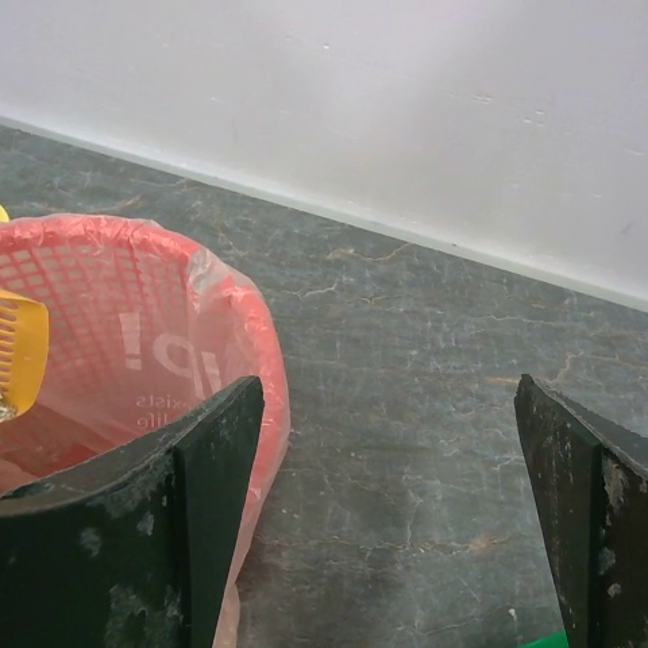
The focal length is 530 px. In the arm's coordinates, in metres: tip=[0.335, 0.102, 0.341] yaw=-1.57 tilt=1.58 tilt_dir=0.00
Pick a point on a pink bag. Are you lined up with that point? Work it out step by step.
Pink bag: at (155, 323)
Where the gripper would land if it went straight down: (341, 622)
Error right in the picture ~ -0.136 m
Error up in the picture ~ 0.145 m
Picture right, in the arm's axes = (cos(yaw), sin(yaw)) = (cos(-1.57), sin(-1.57)) = (0.001, -1.000)
Picture up, in the arm's axes = (-sin(yaw), cos(yaw)) = (1.000, 0.001)
Move = error right * picture right + error up * picture up = -0.136 * (0.001, -1.000) + 0.145 * (1.000, 0.001) = (0.145, 0.136) m
Goal = tip + move = (0.335, 0.102) + (0.145, 0.136) = (0.480, 0.238) m
Distance to move = sqrt(0.145**2 + 0.136**2) = 0.199 m
Lined up (within 0.02 m)? 0.199 >= 0.02, so no
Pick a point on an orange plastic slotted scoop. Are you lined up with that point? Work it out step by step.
Orange plastic slotted scoop: at (6, 323)
Where the gripper would land if it went straight down: (341, 622)
Error right in the picture ~ -0.183 m
Error up in the picture ~ 0.092 m
Picture right, in the arm's axes = (cos(yaw), sin(yaw)) = (cos(-1.57), sin(-1.57)) = (0.001, -1.000)
Picture up, in the arm's axes = (-sin(yaw), cos(yaw)) = (1.000, 0.001)
Move = error right * picture right + error up * picture up = -0.183 * (0.001, -1.000) + 0.092 * (1.000, 0.001) = (0.092, 0.183) m
Goal = tip + move = (0.335, 0.102) + (0.092, 0.183) = (0.427, 0.285) m
Distance to move = sqrt(0.092**2 + 0.183**2) = 0.205 m
Lined up (within 0.02 m)? 0.205 >= 0.02, so no
